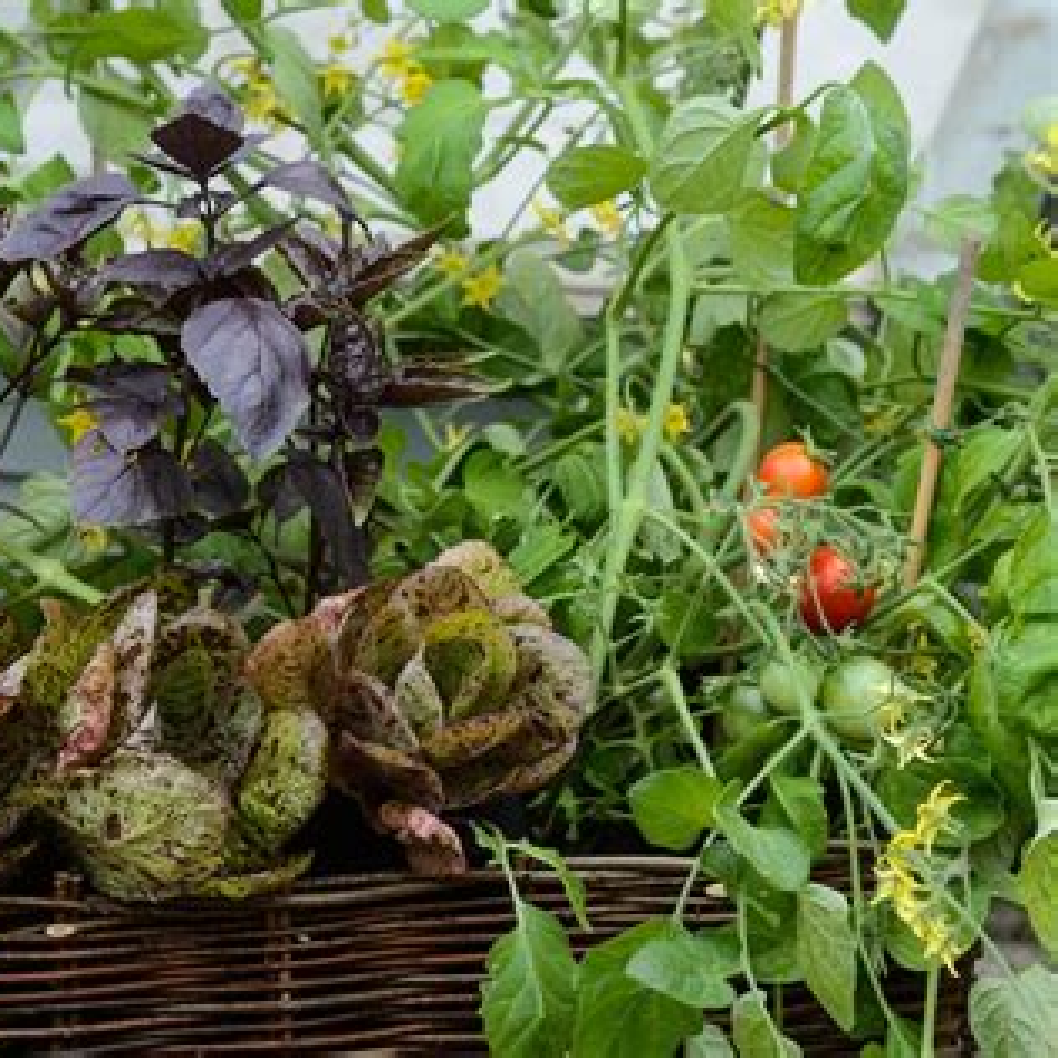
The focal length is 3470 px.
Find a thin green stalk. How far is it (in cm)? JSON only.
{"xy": [644, 457], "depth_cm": 163.5}
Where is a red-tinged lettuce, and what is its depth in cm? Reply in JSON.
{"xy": [433, 694], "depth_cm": 147.2}
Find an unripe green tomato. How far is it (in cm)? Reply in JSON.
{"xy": [862, 698], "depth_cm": 149.5}
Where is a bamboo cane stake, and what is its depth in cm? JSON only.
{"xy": [942, 410], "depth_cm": 159.9}
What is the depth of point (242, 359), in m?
1.452
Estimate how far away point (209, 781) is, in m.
1.427
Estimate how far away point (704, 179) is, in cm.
151.7
